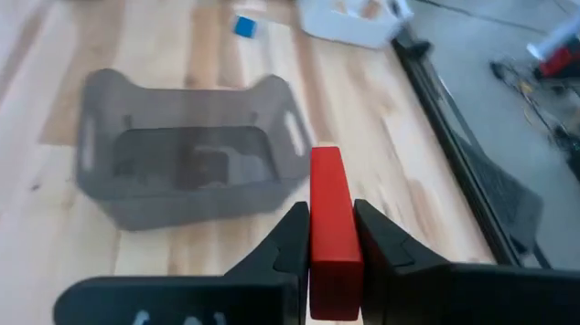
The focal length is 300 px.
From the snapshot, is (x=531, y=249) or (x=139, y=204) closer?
(x=139, y=204)

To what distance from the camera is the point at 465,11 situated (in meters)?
3.332

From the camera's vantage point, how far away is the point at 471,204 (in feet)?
1.404

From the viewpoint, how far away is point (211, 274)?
0.280 meters

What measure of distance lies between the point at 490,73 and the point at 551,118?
0.625 m

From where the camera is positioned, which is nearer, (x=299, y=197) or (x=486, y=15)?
(x=299, y=197)

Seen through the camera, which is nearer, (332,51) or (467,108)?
(332,51)

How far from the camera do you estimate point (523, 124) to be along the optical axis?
2.329 m

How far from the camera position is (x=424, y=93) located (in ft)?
1.764

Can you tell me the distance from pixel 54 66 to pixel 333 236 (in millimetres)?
425

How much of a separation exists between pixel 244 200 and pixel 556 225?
7.428 feet

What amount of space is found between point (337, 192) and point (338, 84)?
42.2 cm

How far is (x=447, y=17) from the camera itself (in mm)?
3085

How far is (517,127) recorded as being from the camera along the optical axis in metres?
2.275

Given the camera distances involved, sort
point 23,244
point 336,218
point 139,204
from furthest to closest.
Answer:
point 23,244
point 139,204
point 336,218

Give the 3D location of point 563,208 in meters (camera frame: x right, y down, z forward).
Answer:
(1.778, 0.300, 1.879)

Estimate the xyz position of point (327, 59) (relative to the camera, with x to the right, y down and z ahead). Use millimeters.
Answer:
(68, -184, 529)

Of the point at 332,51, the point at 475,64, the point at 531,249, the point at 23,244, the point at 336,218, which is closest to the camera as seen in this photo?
the point at 336,218

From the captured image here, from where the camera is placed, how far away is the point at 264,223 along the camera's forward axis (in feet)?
1.065

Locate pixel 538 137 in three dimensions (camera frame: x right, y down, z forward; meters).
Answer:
(1.953, -0.198, 2.282)

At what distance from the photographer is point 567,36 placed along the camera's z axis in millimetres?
3053

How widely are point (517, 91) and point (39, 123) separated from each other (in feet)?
10.849

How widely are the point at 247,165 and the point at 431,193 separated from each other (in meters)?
0.265
